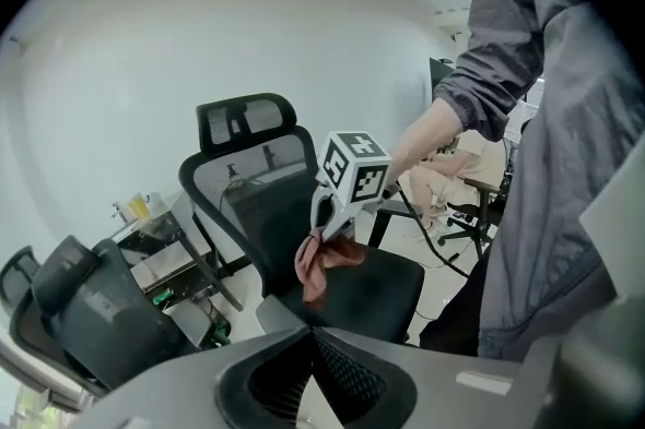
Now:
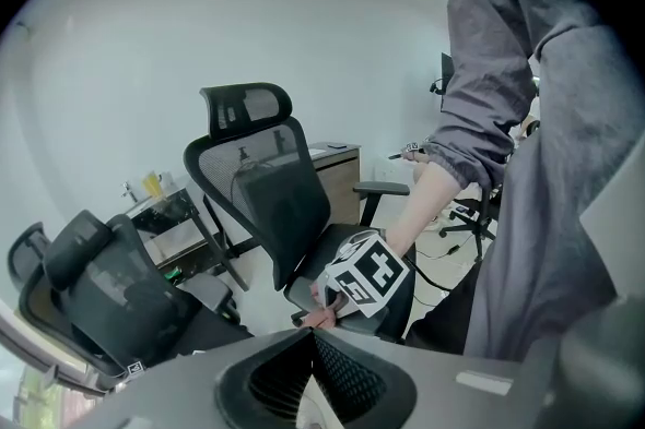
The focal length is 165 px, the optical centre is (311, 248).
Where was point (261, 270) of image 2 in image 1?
[254, 290]
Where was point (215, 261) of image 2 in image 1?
[207, 282]
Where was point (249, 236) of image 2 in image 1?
[242, 253]
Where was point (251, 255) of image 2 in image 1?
[245, 275]
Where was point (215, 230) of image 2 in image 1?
[207, 250]
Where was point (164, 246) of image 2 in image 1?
[155, 267]
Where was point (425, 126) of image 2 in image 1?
hidden
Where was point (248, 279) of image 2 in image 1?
[242, 300]
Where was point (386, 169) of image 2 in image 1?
hidden
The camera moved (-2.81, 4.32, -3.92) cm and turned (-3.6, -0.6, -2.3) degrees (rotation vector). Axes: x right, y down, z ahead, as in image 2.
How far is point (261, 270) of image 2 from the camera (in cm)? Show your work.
Same point in image 1: (254, 290)
Lens distortion: small
Without the rotation = (254, 290) rotated by (3.6, 0.6, 2.3) degrees = (255, 277)
Shift in y = 277 - 270 = 7 px, too small to triangulate
Estimated depth ≈ 133.0 cm
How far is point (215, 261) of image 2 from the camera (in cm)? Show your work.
Same point in image 1: (207, 282)
Lens distortion: too large to triangulate
Estimated depth ≈ 97.2 cm
